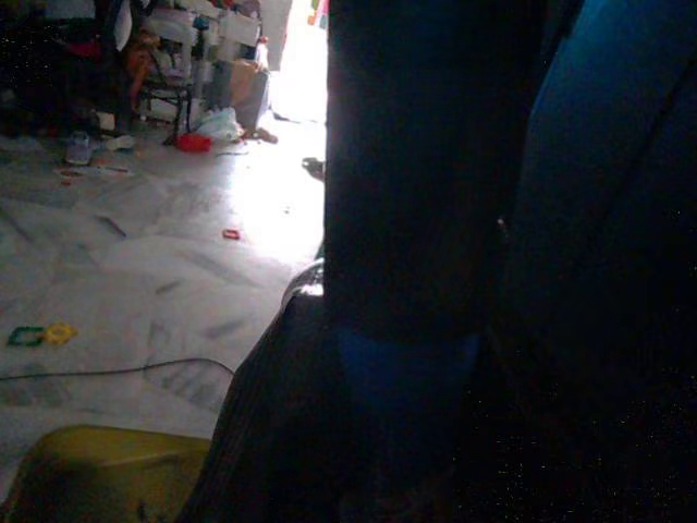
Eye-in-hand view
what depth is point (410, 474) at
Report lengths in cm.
6.5 centimeters.
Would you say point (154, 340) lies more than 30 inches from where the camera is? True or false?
True.
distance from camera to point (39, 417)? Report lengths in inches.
37.4 inches.
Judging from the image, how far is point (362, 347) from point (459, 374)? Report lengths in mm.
14 millimeters.
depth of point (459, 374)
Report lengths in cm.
6.1 centimeters.
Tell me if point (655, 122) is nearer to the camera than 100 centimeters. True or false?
True.
